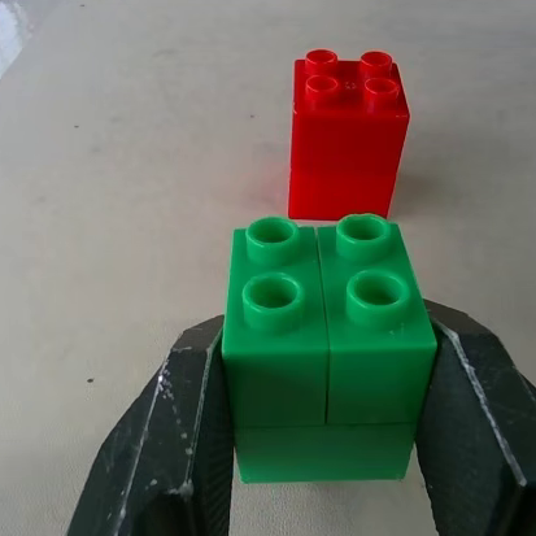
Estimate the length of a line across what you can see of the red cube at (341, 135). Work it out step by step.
Real size ≈ 3.1 cm
Edge pixels: (292, 133), (405, 138)
Size in pixels = √((405 − 292)² + (138 − 133)²) = 113 px
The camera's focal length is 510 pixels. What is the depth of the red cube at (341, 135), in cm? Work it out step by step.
Depth = focal length × real size ÷ size in pixels = 510 × 3.1 ÷ 113 = 14.0 cm
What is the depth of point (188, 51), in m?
0.227
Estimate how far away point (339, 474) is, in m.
0.090
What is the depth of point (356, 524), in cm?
8.9
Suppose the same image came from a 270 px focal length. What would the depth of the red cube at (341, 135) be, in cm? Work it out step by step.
Depth = focal length × real size ÷ size in pixels = 270 × 3.1 ÷ 113 = 7.4 cm
